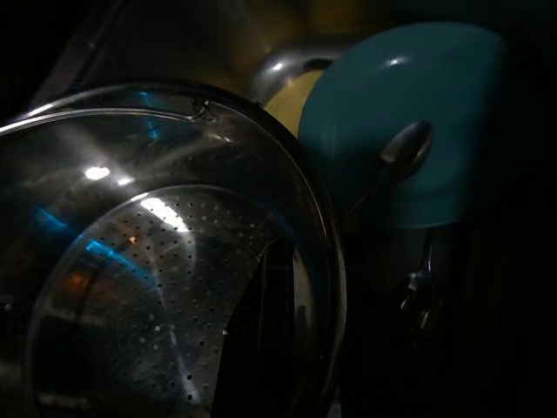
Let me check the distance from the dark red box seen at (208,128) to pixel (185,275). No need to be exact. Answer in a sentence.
I can't answer that: there isn't a dark red box in the photo.

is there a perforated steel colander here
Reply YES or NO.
YES

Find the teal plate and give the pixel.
(409,114)

